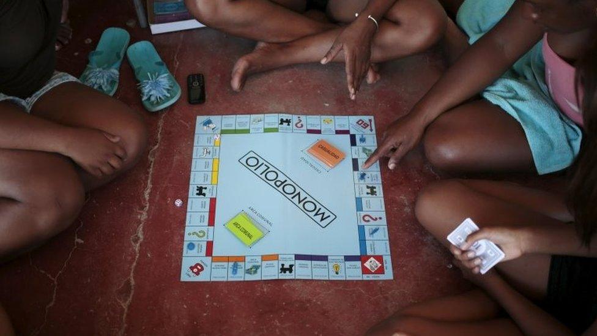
Ignore everything else; how wide is the orange game card located at 326,153? Use m. Digits only.
0.05
Ignore everything else; how wide is the yellow game card located at 245,229? Use m. Digits only.
0.06
Ignore everything else; how wide is the monopoly board game? Use m. Digits only.
0.51
Ignore everything else; how wide is the teal flip flop located at 152,77? Use m. Digits only.
0.09
how long is the thing, the yellow game card located at 245,229
Use m. Digits only.
0.09
